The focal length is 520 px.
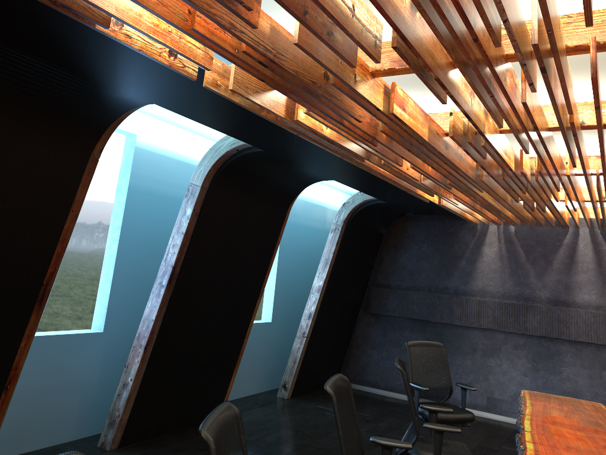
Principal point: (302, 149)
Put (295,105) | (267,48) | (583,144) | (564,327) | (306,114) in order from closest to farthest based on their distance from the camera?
1. (267,48)
2. (306,114)
3. (295,105)
4. (583,144)
5. (564,327)

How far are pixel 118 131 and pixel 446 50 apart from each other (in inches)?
186

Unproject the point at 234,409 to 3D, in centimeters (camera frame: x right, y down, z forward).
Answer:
(-35, 133, 266)

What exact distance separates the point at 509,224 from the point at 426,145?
4.96 meters

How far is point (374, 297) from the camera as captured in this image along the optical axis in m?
9.23

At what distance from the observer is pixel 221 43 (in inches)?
96.8

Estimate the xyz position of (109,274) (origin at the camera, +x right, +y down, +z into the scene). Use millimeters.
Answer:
(-2177, 1403, 5830)

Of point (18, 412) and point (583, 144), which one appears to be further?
point (18, 412)

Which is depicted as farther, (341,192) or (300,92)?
(341,192)

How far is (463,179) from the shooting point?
206 inches

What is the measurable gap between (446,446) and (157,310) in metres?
2.95

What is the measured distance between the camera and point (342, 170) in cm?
578

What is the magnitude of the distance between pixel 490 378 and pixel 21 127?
750 centimetres

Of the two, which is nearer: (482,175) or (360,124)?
(360,124)

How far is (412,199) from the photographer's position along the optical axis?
7345 millimetres

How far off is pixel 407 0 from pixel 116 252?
478cm

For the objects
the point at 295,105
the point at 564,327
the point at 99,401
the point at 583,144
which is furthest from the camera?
the point at 564,327

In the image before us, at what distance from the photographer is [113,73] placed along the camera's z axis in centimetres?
337

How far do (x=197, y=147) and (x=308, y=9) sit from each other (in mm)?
5117

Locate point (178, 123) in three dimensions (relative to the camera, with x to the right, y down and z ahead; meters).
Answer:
(-1.57, -0.33, 6.56)

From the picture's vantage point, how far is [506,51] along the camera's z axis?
2.68m

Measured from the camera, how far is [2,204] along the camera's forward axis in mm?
3709

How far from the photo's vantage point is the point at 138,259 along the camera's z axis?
612cm
